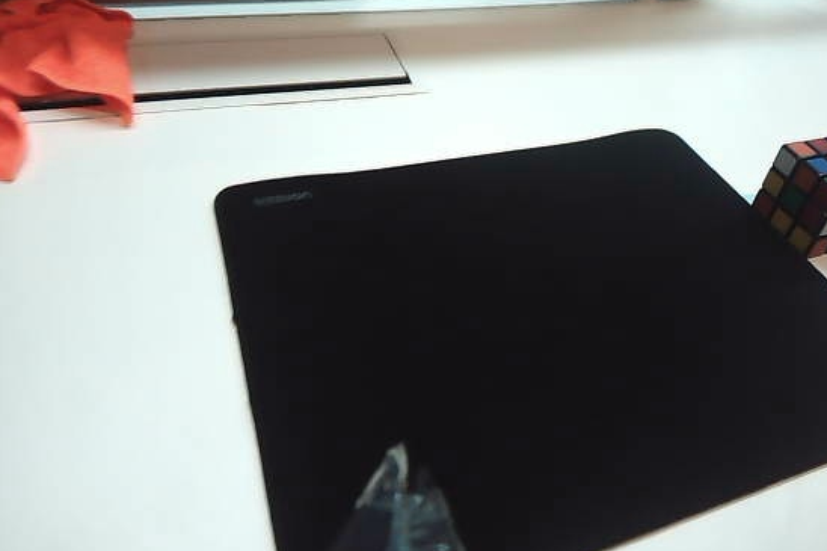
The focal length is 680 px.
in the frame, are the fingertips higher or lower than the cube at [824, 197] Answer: lower
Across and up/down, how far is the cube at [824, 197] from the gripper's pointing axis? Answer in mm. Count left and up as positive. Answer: [-234, -121]
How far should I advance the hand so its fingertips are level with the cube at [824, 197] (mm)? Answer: 333
